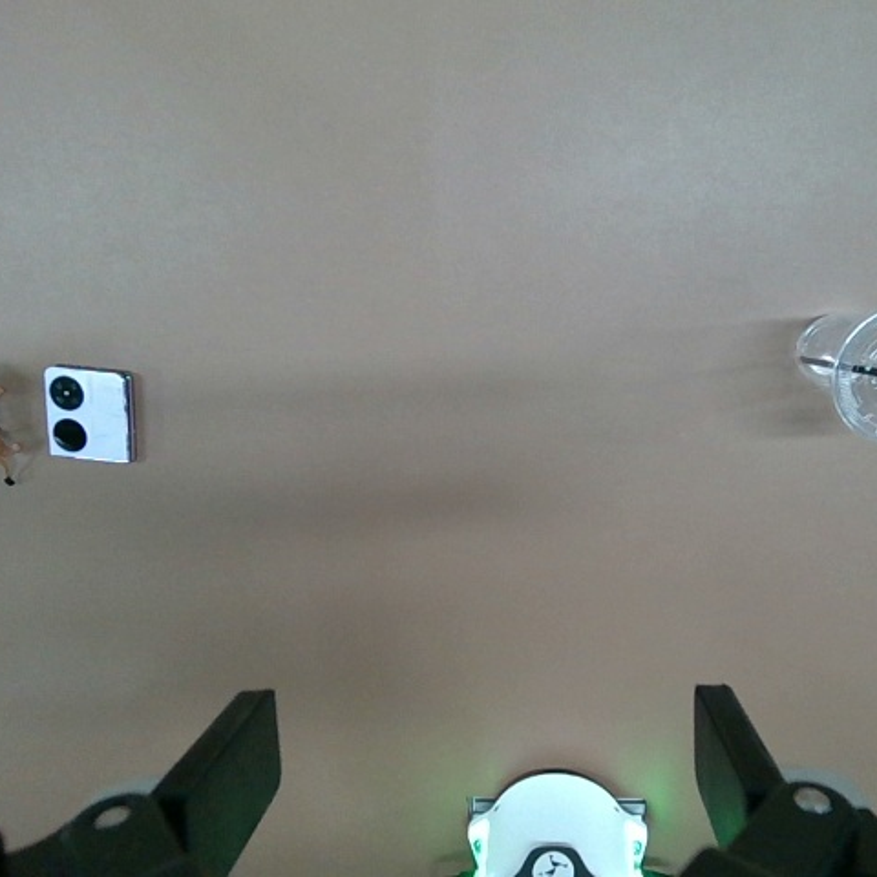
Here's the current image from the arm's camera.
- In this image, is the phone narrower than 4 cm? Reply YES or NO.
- NO
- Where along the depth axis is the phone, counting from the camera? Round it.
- 64 cm
